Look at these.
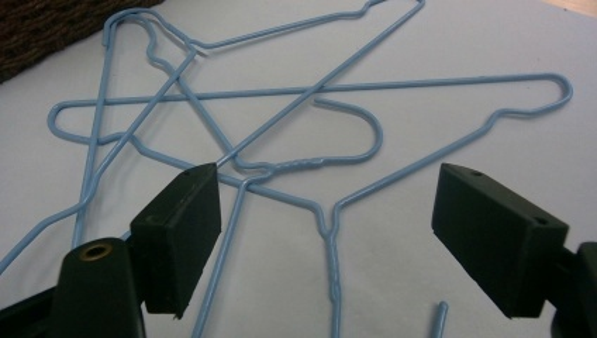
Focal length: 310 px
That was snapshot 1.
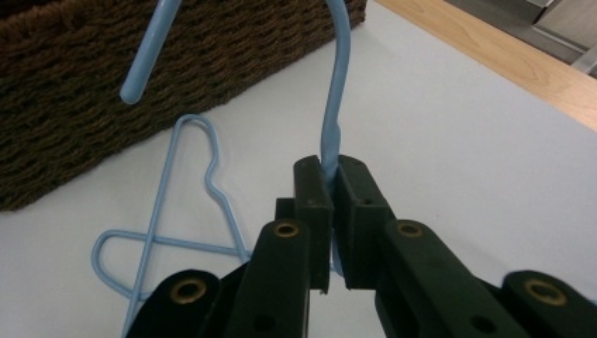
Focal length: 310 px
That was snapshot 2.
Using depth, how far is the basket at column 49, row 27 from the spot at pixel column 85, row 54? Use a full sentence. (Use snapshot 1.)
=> distance from the basket at column 49, row 27 to the spot at pixel column 85, row 54 is roughly 1.1 inches
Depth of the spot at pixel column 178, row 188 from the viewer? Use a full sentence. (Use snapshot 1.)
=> The z-distance from the camera to the spot at pixel column 178, row 188 is 3.2 inches.
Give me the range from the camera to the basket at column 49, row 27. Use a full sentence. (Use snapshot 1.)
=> As far as I can tell, the basket at column 49, row 27 is 9.8 inches from the camera.
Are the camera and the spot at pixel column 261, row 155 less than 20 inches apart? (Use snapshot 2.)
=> yes
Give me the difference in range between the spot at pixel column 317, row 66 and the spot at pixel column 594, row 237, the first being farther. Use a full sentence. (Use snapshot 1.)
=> Relative to the spot at pixel column 594, row 237, the spot at pixel column 317, row 66 is further back by 3.1 inches.
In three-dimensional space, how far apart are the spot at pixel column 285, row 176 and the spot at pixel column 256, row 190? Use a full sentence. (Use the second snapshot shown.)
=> The distance of the spot at pixel column 285, row 176 from the spot at pixel column 256, row 190 is about 1.0 inches.
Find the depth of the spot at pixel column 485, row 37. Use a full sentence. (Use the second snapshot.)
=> The camera depth at the spot at pixel column 485, row 37 is 14.1 inches.
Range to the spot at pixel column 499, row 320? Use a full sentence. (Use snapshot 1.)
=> The camera sees the spot at pixel column 499, row 320 at a depth of 6.1 inches.
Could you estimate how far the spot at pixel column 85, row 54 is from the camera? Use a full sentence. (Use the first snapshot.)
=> As far as I can tell, the spot at pixel column 85, row 54 is 10.5 inches from the camera.
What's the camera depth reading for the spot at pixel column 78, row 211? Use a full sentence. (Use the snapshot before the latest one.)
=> From where the picture was taken, the spot at pixel column 78, row 211 is about 7.5 inches away.
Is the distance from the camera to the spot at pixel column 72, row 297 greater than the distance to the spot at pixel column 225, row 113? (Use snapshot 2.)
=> no
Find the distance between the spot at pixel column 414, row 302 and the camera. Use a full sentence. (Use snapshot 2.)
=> The picture puts the spot at pixel column 414, row 302 at a depth of 2.2 inches.
